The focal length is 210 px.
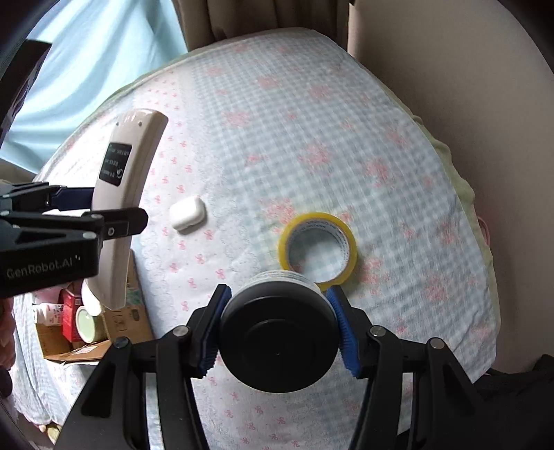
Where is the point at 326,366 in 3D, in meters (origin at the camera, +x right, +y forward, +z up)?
(0.021, 0.075, -0.054)

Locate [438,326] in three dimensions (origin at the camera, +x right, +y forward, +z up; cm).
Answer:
(24.6, 23.2, -13.8)

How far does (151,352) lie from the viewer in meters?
0.06

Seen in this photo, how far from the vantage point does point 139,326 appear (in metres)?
0.25

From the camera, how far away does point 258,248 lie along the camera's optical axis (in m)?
0.29

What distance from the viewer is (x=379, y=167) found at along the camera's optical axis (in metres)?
0.30

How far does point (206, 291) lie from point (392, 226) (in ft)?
0.94

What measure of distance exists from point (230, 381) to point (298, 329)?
25.4cm

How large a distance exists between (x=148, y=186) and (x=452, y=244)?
1.752 feet

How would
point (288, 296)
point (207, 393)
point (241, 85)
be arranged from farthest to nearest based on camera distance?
point (241, 85) → point (207, 393) → point (288, 296)

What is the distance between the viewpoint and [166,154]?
335 millimetres

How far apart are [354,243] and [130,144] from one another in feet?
0.80

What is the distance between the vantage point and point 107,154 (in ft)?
0.31

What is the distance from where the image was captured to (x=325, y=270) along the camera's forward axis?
0.28m

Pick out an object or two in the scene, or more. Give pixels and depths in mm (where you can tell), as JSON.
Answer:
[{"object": "small white earbud case", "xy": [188, 212], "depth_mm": 295}, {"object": "black lid", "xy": [279, 332], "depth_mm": 75}, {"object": "open cardboard box", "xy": [87, 332]}]

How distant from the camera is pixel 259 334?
0.250 ft

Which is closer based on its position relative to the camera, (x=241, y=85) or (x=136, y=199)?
(x=136, y=199)

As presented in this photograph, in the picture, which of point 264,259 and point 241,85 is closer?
point 264,259
